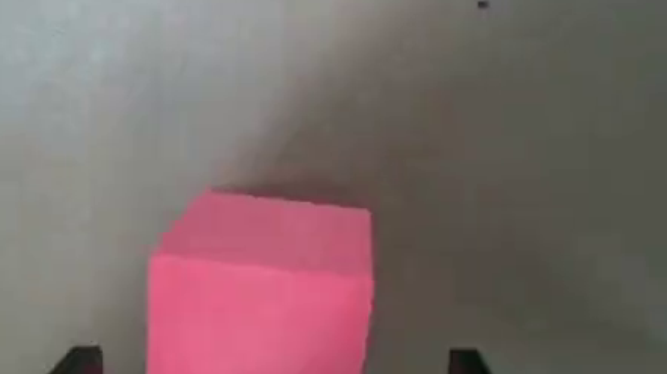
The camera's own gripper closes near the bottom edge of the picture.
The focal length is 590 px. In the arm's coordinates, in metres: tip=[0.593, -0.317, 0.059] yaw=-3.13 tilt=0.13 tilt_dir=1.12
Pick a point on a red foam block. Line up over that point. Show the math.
Red foam block: at (254, 334)
Where the gripper would land: (279, 357)
Offset right in the image ≈ -0.005 m
Offset up in the image ≈ 0.011 m
Image right, in the arm's axes = (cos(yaw), sin(yaw)) = (cos(-3.13), sin(-3.13)) = (-1.000, -0.012)
Image up, in the arm's axes = (-sin(yaw), cos(yaw)) = (0.012, -1.000)
Move = offset right × image right + offset up × image up = -0.005 × (-1.000, -0.012) + 0.011 × (0.012, -1.000) = (0.005, -0.011) m
Target = tip + move = (0.593, -0.317) + (0.005, -0.011) = (0.598, -0.328) m
Distance to move = √(0.005² + (-0.011)²) = 0.012 m
Lined up before moving (within 0.02 m)? 0.012 < 0.02, so yes
